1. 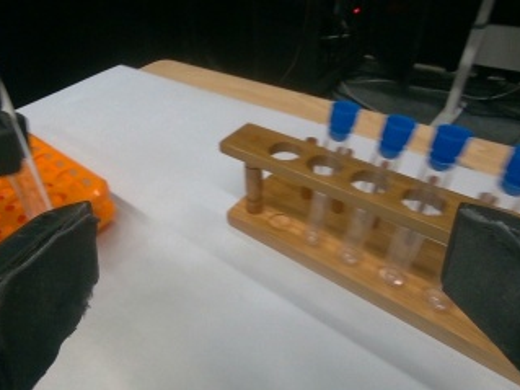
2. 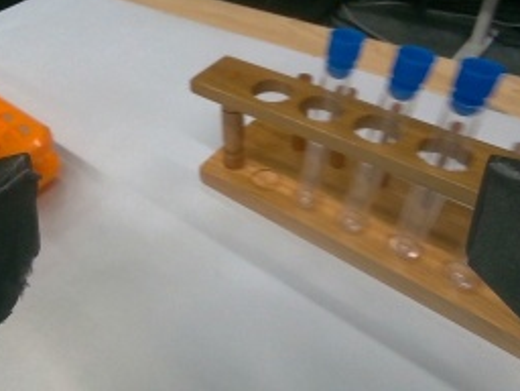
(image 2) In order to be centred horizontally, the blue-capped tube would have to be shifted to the left.
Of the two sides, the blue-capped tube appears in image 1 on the right.
